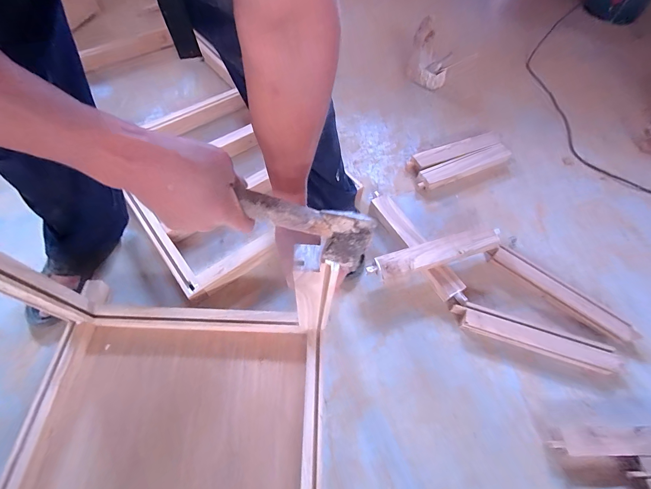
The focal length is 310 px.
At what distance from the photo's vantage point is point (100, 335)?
27.41 inches

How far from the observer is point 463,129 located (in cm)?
113.8

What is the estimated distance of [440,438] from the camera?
0.634m

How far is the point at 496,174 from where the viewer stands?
1.042 metres

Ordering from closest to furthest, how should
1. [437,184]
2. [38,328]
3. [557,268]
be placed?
[38,328] → [557,268] → [437,184]

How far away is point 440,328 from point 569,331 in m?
0.319

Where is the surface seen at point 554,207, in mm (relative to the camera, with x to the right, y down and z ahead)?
(757, -124, 1016)

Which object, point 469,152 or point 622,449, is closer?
point 622,449

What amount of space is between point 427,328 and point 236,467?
50.3cm

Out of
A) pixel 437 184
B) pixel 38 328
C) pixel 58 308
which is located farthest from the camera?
pixel 437 184

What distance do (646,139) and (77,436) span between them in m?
2.025

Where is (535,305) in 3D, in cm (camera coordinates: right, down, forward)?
(54.8, 15.8, 79.8)

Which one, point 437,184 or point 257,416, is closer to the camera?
point 257,416

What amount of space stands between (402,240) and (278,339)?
417 mm

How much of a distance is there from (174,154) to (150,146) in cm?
1.9

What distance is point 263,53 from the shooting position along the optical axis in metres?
0.265

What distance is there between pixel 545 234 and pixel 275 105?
3.180 feet

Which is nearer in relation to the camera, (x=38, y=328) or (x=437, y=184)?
(x=38, y=328)

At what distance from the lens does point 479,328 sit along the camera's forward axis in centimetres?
74.1

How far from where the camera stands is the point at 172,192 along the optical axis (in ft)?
0.903

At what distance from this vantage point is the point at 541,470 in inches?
24.42

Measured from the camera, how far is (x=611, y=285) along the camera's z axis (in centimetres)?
86.6

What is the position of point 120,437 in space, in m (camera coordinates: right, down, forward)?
(-0.397, 0.374, 0.595)
